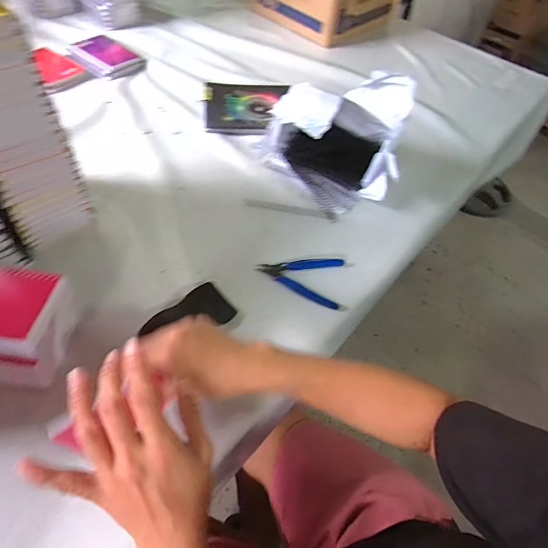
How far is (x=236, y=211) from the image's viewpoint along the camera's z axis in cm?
59.9

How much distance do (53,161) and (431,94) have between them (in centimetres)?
85.9

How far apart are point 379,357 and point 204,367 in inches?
43.48

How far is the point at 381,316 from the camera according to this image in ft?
4.519

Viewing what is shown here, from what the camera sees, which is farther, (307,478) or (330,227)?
(330,227)

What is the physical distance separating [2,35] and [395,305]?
130.8cm

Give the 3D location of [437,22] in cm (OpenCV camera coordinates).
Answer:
(60.1, -92.3, 141.6)

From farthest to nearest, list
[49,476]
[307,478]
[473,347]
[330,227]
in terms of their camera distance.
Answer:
1. [473,347]
2. [330,227]
3. [307,478]
4. [49,476]

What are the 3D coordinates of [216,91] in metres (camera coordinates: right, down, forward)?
(-0.114, -0.363, 0.766)

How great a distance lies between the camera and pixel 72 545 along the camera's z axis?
340 millimetres

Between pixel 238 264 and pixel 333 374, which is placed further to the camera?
pixel 238 264

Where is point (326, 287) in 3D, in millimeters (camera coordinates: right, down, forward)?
(71, 18, 524)

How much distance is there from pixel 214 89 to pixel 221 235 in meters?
0.367

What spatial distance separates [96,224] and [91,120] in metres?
0.242

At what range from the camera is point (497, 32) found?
189.7cm

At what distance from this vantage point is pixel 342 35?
104.2 cm

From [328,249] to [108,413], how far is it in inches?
15.38

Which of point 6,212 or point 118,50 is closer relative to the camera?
point 6,212

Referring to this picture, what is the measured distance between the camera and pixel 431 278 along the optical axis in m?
1.560

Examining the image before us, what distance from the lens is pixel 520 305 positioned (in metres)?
1.571

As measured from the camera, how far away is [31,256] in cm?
51.0

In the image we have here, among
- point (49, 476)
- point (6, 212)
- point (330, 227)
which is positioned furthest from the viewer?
point (330, 227)

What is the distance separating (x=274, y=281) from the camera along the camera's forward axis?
0.522 meters
